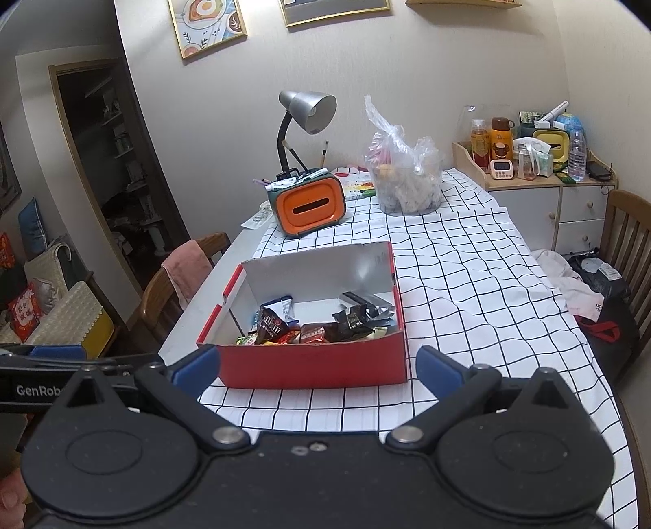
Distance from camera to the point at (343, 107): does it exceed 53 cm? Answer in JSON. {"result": true}
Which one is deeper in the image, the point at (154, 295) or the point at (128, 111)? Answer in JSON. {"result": "point at (128, 111)"}
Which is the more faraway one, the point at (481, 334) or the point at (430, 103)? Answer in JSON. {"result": "point at (430, 103)"}
